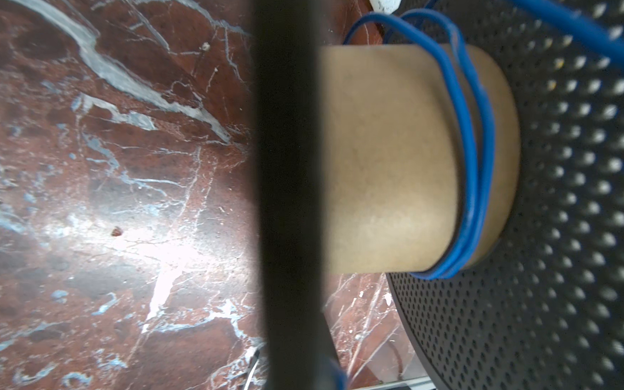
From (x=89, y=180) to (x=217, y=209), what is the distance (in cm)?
7.5

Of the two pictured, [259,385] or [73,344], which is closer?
[73,344]

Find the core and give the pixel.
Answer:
[383, 155]

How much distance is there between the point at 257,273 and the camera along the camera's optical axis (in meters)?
0.219

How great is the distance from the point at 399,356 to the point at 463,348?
45.5 centimetres

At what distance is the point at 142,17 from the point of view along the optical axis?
0.412ft

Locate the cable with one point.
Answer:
(489, 144)

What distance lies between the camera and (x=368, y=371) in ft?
1.332

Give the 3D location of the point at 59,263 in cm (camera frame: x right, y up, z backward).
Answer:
(-14.7, -3.7, -13.6)

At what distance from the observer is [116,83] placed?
127 millimetres

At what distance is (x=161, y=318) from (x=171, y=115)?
140 millimetres

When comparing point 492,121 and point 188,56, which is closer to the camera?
point 492,121

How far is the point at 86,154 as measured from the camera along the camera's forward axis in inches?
5.07

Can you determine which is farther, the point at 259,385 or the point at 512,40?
the point at 259,385

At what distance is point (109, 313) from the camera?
0.520ft

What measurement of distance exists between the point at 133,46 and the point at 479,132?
0.168 m

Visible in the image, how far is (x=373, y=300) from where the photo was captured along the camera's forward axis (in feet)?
1.153

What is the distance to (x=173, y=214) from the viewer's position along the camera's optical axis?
16.4 cm

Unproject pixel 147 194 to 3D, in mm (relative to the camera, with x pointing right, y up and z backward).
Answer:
(-106, 1, -151)
